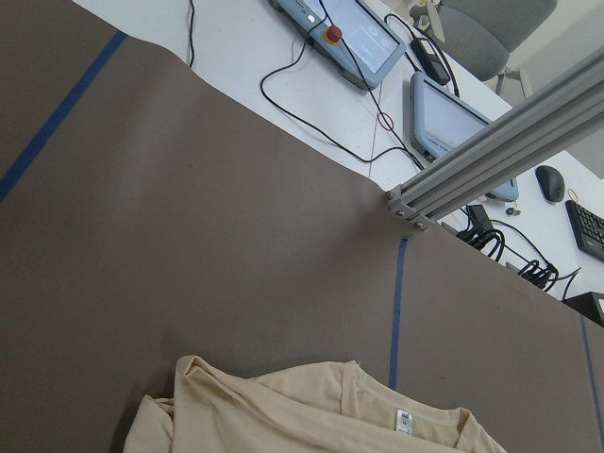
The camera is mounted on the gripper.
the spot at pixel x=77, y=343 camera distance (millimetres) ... 320
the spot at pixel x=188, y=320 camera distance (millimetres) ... 372
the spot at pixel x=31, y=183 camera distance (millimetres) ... 349
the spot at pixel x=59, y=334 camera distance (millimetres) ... 316
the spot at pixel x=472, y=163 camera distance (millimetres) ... 487
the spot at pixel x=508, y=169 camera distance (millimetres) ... 480
